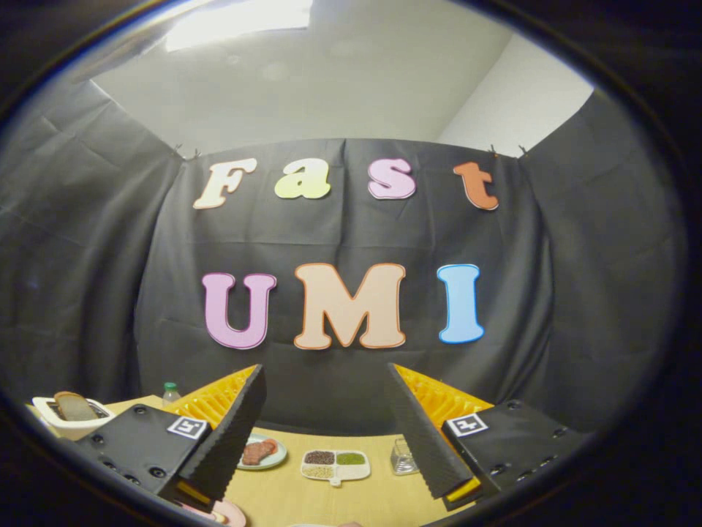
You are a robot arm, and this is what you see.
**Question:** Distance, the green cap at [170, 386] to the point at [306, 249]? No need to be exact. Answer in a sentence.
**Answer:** As the crow flies, the green cap at [170, 386] to the point at [306, 249] is 0.62 m.

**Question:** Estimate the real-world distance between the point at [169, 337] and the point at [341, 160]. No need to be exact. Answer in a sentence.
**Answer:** The estimated distance from the point at [341, 160] to the point at [169, 337] is 1.07 m.

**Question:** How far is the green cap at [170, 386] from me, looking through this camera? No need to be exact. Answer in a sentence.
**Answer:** Measured from the camera, the green cap at [170, 386] is 0.37 m away.

